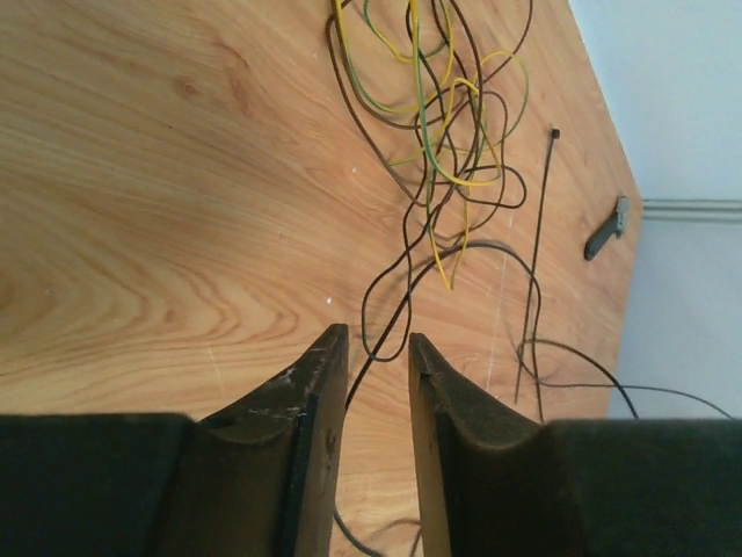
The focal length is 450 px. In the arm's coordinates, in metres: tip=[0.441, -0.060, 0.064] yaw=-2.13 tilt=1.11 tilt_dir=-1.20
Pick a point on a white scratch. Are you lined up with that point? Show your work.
White scratch: at (217, 370)
Going straight down, the gripper lands at: (275, 319)
Offset right in the picture ~ -0.025 m
Offset up in the picture ~ -0.016 m
Picture right, in the arm's axes = (cos(yaw), sin(yaw)) = (cos(-2.13), sin(-2.13)) = (-0.531, -0.848)
Picture up, in the arm's axes = (-sin(yaw), cos(yaw)) = (0.848, -0.531)
Move = offset right * picture right + offset up * picture up = -0.025 * (-0.531, -0.848) + (-0.016) * (0.848, -0.531) = (0.000, 0.030) m
New position = tip + move = (0.441, -0.060) + (0.000, 0.030) = (0.441, -0.030) m
Distance to move = sqrt(0.000**2 + 0.030**2) = 0.030 m
Lined up (within 0.02 m)? 0.030 >= 0.02, so no
